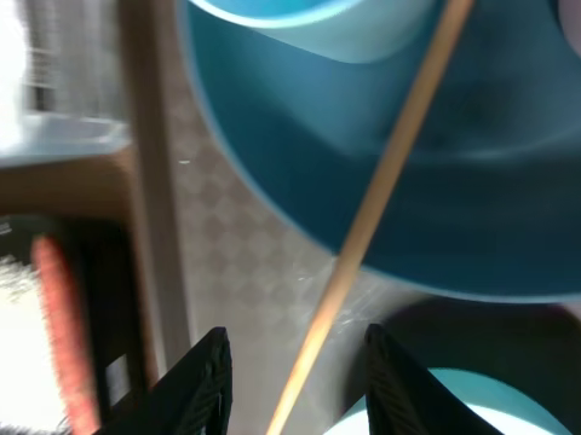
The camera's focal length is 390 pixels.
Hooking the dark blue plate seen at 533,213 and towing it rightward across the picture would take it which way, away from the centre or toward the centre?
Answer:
away from the centre
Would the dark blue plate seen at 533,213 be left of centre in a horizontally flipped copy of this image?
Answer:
yes
